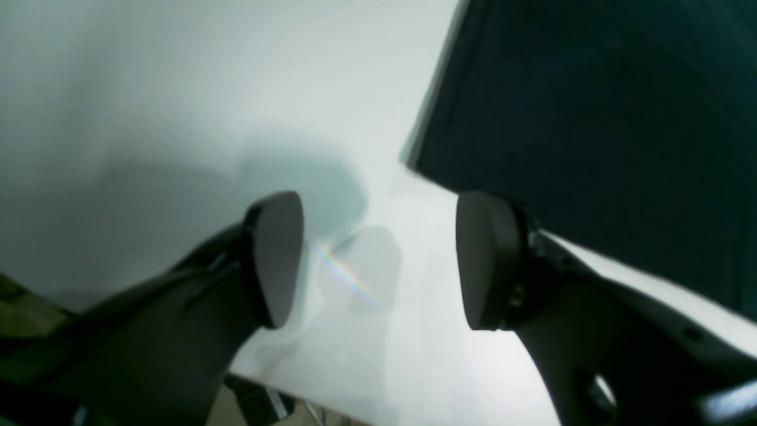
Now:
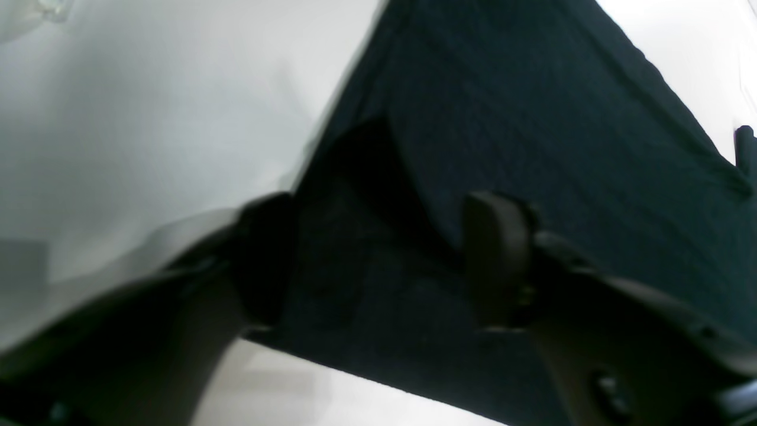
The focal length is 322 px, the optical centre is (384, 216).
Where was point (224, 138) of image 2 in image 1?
out of view
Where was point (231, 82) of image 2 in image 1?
out of view
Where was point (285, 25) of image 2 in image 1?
out of view
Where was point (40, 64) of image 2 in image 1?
out of view
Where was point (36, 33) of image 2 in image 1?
out of view
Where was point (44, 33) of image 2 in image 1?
out of view
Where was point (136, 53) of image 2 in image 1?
out of view
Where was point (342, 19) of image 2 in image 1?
out of view
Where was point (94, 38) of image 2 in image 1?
out of view
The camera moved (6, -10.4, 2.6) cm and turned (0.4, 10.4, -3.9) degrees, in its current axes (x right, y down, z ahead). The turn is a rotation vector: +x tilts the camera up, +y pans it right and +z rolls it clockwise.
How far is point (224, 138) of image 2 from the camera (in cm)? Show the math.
Match in image 1: out of view, so can't triangulate
Depth by eye ~ 14.4 cm
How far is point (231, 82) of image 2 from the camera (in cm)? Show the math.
Match in image 1: out of view, so can't triangulate
Depth by eye ~ 14.8 cm
